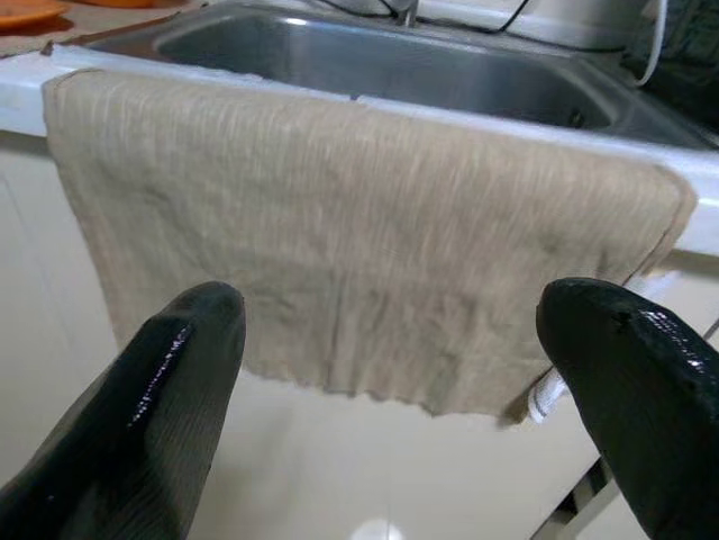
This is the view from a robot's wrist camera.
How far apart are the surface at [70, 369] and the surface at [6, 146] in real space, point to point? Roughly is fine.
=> Approx. 28 centimeters.
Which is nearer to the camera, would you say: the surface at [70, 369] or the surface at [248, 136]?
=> The surface at [248, 136].
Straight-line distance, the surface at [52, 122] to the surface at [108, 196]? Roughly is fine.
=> Approx. 6 centimeters.
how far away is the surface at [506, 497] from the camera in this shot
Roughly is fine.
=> Approx. 55 centimeters.
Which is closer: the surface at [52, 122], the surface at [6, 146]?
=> The surface at [52, 122].
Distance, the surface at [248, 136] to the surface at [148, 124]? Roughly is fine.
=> Approx. 7 centimeters.
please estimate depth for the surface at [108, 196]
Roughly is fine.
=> Approx. 33 centimeters.
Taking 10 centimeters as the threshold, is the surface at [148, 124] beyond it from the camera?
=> Yes.
